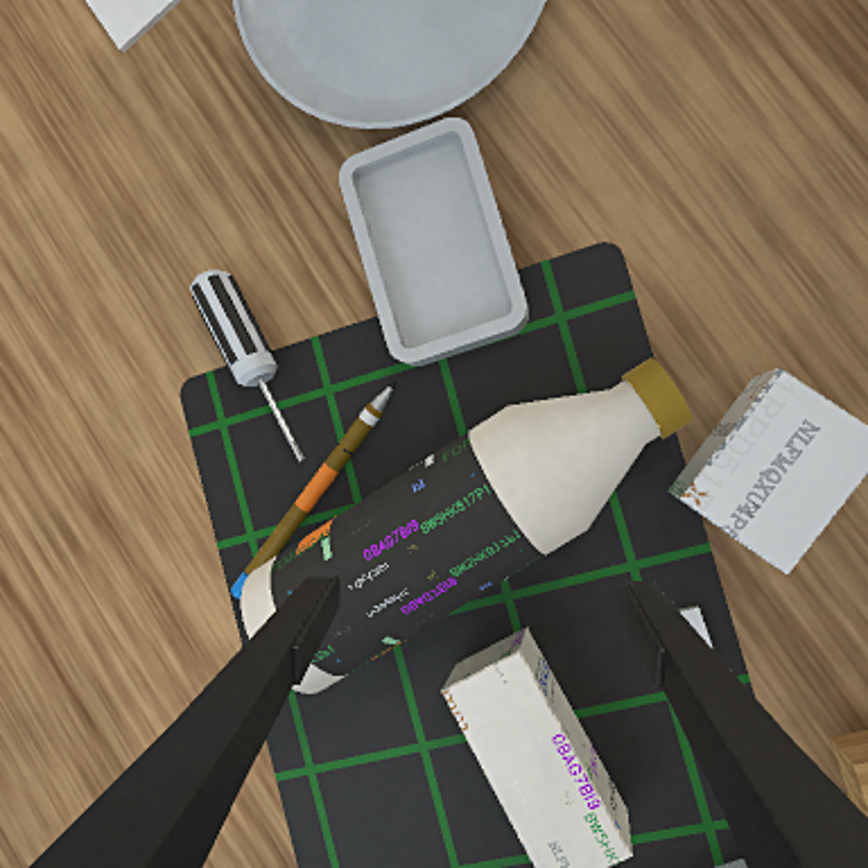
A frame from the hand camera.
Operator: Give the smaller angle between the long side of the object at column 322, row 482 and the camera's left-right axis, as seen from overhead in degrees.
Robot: around 52°
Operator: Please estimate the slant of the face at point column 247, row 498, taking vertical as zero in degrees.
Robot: around 90°
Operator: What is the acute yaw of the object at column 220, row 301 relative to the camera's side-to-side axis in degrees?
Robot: around 61°
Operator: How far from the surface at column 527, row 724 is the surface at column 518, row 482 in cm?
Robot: around 10.3 cm
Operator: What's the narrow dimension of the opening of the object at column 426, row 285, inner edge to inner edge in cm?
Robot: around 5.3 cm
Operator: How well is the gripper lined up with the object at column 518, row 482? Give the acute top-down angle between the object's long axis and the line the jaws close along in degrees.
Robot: around 33°
